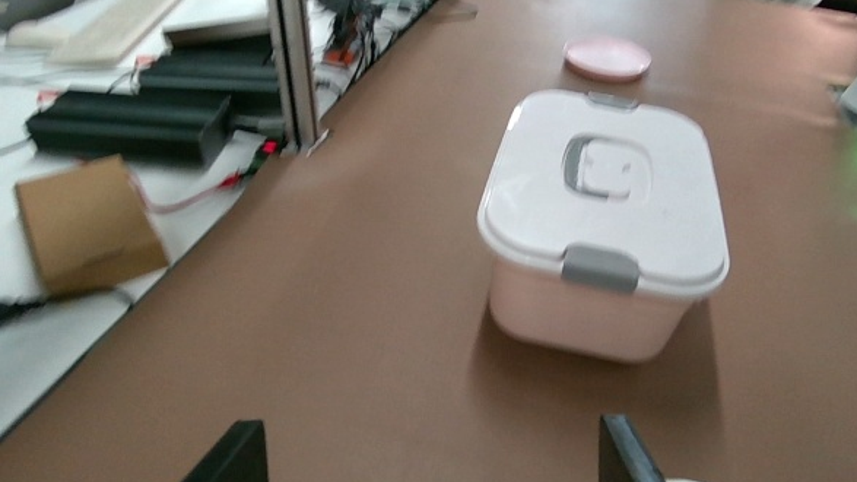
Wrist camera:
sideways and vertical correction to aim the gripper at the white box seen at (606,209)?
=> right by 13.9 centimeters; up by 3.4 centimeters
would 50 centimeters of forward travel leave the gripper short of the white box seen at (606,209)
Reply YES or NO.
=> NO
